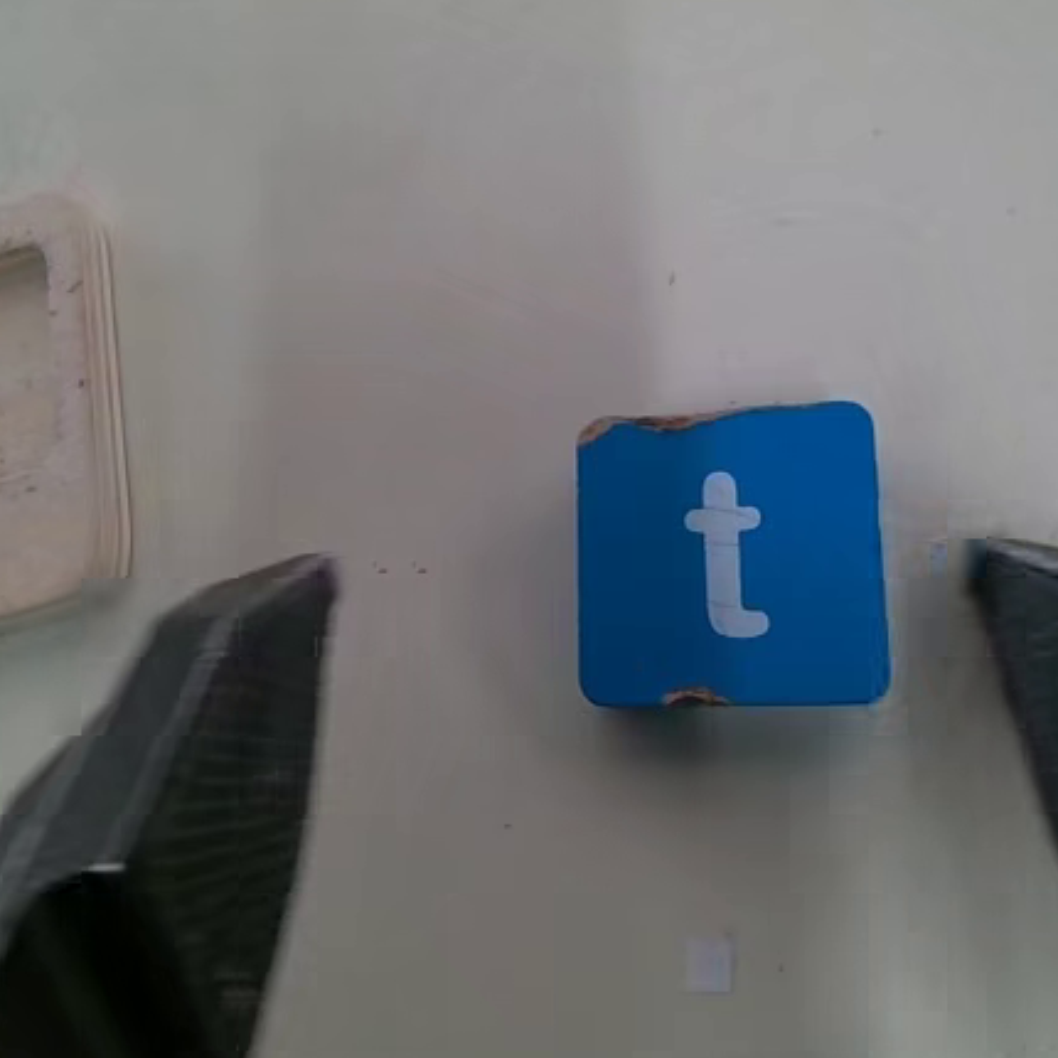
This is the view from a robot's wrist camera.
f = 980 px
[request] Tell me the width of the blue block in the real world. I need it in centimeters.
[reply] About 3.0 centimeters, judging by the image.
